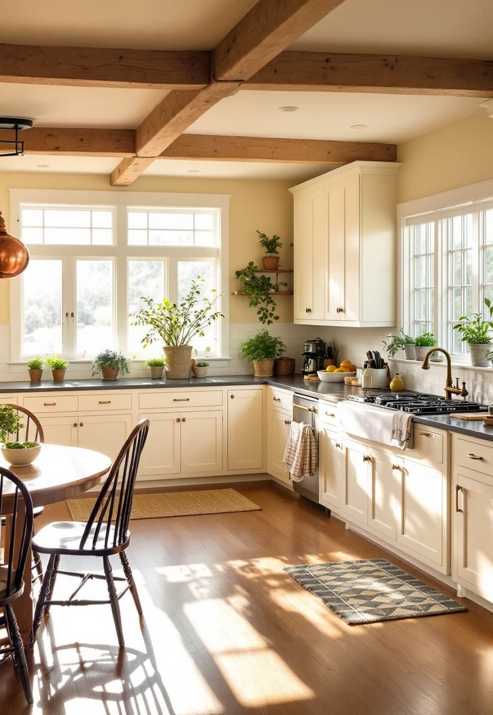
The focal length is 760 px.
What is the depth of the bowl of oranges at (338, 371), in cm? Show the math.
Opposite edges: (318, 378), (355, 367)
Actual size: about 31.0 cm
Apparent size = sqrt((355 - 318)^2 + (378 - 367)^2) = 39 px
Depth = focal length * actual size / apparent size = 760 * 31.0 / 39 = 604.1 cm
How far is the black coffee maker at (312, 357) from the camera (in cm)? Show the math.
Opposite edges: (315, 338), (314, 374)
Actual size: about 31.3 cm
Apparent size = sqrt((315 - 314)^2 + (374 - 338)^2) = 36 px
Depth = focal length * actual size / apparent size = 760 * 31.3 / 36 = 660.8 cm
